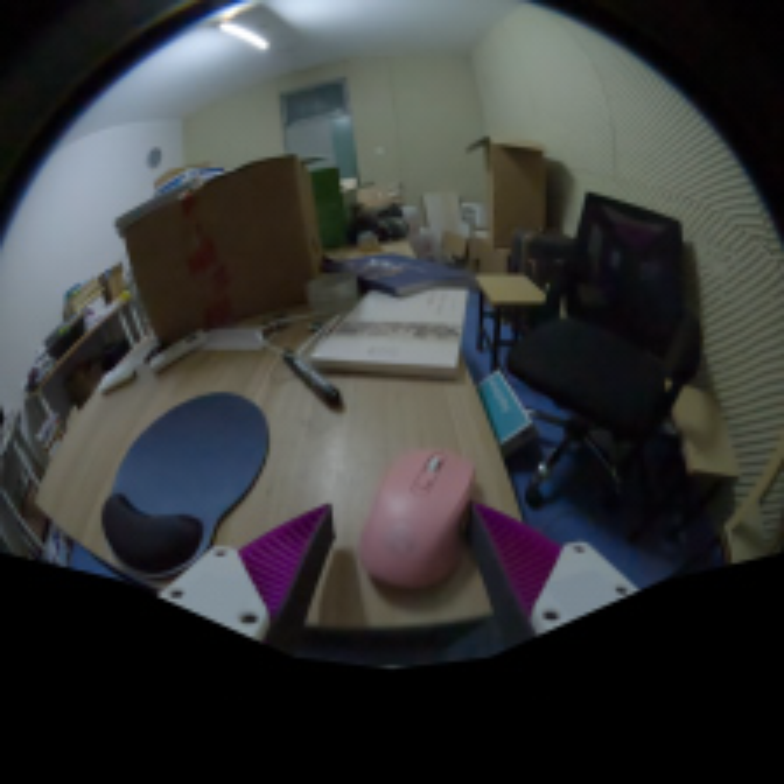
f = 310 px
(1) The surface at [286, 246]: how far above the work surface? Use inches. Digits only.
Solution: 4.9
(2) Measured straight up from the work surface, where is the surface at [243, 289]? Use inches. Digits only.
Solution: 2.5
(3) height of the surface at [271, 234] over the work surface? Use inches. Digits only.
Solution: 6.2
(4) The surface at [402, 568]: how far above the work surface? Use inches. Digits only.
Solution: 1.4
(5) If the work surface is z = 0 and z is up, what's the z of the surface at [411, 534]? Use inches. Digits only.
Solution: 1.9
